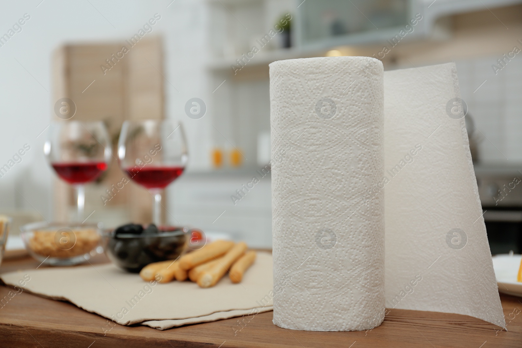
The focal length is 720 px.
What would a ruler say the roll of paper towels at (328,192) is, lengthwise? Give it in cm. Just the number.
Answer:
27.0
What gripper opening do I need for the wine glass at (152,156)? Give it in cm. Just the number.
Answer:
10.0
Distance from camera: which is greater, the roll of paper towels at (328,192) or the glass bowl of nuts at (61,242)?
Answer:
glass bowl of nuts
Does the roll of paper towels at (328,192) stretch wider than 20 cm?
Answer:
no
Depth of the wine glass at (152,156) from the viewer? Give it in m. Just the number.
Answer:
1.058
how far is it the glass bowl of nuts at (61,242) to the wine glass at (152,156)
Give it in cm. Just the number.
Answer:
17.8
